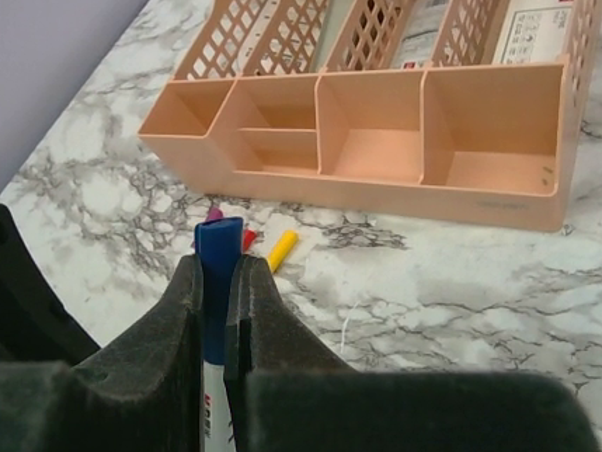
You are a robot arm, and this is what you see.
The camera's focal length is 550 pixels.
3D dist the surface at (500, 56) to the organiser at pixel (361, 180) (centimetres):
14
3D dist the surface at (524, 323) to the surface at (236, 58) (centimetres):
38
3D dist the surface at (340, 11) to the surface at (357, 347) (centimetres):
30
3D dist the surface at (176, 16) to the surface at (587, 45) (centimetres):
53
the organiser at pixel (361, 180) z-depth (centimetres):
40
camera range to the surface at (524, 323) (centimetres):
35
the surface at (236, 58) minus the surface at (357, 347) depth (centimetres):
18
